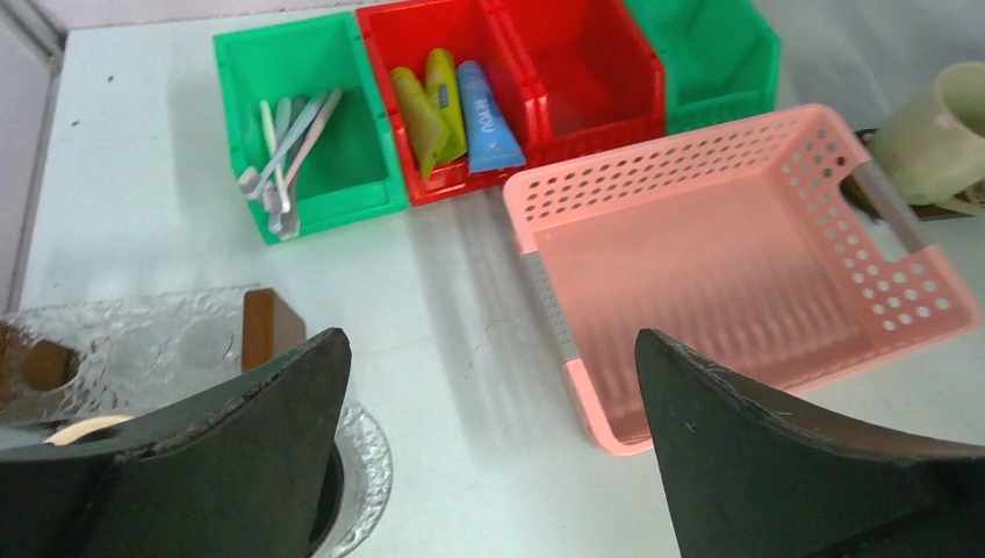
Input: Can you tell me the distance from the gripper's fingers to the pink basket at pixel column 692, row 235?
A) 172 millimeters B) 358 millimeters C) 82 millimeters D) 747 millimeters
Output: B) 358 millimeters
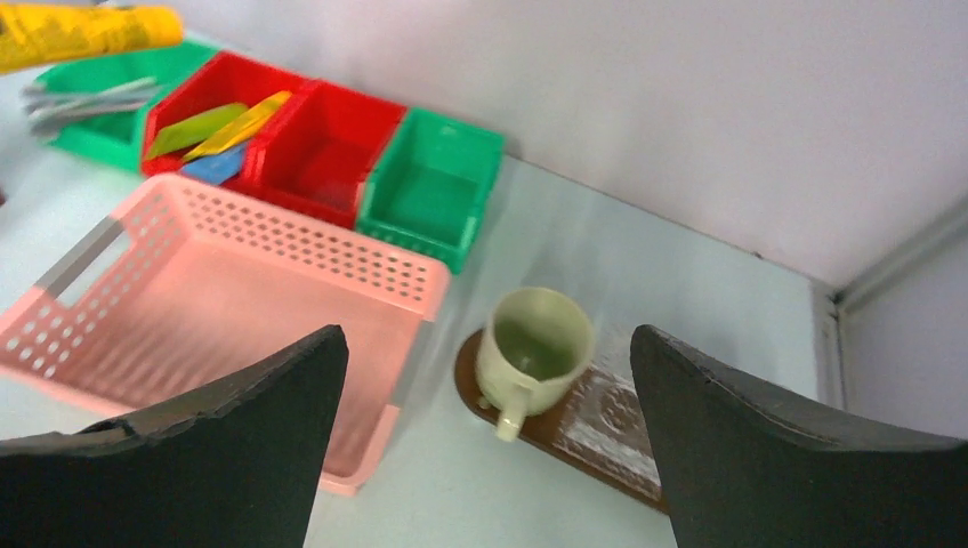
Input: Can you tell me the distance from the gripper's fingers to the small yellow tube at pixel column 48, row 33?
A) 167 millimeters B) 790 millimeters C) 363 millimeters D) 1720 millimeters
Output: C) 363 millimeters
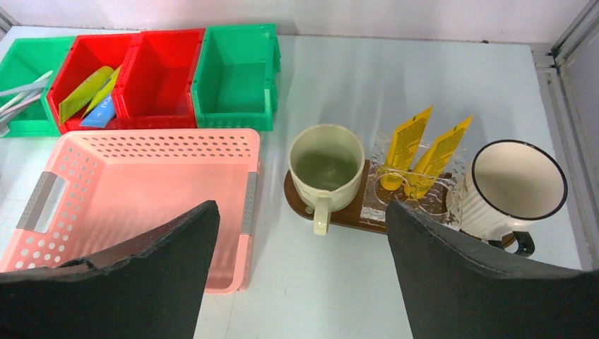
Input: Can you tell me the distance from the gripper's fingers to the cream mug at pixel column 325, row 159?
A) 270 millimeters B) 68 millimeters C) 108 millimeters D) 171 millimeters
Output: A) 270 millimeters
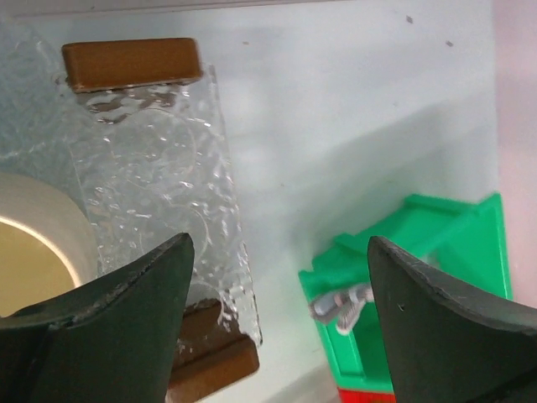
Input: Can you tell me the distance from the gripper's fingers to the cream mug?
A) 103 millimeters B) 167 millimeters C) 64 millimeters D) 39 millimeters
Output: B) 167 millimeters
